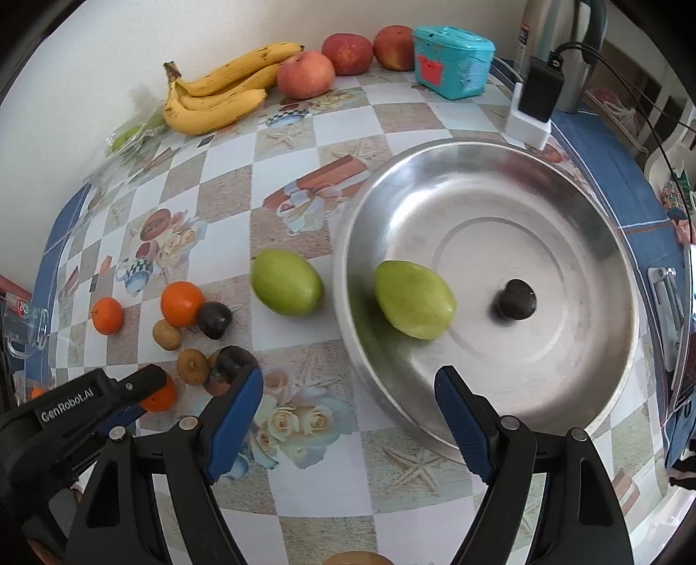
For the green mango seen at <414, 299> and the steel bowl seen at <565, 209>, whose distance to the camera is larger?
Answer: steel bowl
Find the distance between the plum seen at <515, 300> and the camera. Give it in centimetres.
Answer: 14.1
Please tell me the depth of pixel <129, 257> as seen from the camera. Give it in centimetres.
Answer: 22.9
Find the distance between the steel bowl seen at <565, 209> and the plum seen at <515, 300>. Give it in centimetres.
Answer: 11.3
